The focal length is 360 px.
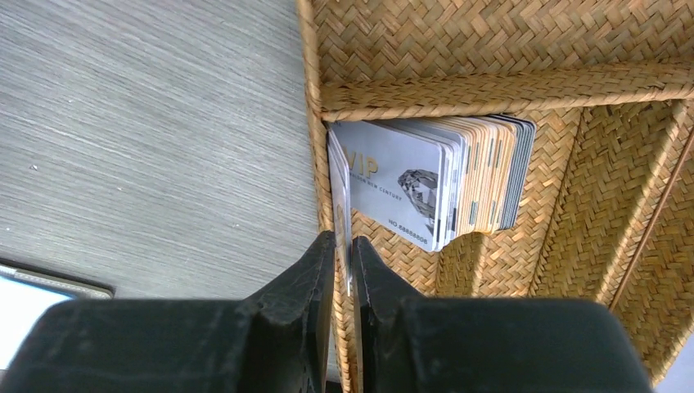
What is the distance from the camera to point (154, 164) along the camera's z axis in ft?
0.691

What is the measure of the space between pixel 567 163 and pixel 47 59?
1.029 ft

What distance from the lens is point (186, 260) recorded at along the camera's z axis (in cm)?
25.0

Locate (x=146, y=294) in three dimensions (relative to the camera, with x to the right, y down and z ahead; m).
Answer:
(-0.151, 0.072, 0.261)

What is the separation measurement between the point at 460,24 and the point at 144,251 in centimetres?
24.5

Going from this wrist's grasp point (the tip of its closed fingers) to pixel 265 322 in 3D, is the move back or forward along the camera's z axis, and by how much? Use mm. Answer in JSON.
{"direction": "back", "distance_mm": 107}

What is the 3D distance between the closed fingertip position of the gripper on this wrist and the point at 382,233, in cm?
10.9

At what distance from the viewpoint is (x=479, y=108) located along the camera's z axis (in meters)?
0.150

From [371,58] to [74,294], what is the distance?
25.6 cm

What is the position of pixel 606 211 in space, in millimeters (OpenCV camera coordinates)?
(158, 8, 215)

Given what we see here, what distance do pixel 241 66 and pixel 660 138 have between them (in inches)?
8.57

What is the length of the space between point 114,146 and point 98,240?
0.238 ft

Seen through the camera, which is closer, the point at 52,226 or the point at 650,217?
the point at 52,226

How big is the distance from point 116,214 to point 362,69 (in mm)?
179

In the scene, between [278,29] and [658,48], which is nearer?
[278,29]

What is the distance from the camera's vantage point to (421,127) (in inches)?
6.08

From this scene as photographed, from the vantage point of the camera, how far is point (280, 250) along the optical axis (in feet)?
0.835

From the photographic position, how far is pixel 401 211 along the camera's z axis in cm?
16.9

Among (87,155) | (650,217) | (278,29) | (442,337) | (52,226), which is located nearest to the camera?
(442,337)

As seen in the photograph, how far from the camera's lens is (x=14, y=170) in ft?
0.668

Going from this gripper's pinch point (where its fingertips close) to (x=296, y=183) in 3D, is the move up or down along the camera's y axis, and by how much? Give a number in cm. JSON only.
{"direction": "up", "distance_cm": 2.6}

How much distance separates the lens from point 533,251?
28.2 centimetres

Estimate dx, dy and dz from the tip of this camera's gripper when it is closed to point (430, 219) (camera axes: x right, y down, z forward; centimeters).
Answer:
(3.9, -0.7, 0.9)

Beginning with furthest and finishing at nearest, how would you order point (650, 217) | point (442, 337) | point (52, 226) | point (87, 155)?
1. point (650, 217)
2. point (52, 226)
3. point (87, 155)
4. point (442, 337)

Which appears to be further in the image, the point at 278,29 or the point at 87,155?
the point at 87,155

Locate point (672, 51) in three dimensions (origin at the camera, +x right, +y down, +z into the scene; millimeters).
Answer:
(195, -88, 212)

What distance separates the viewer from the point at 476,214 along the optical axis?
164mm
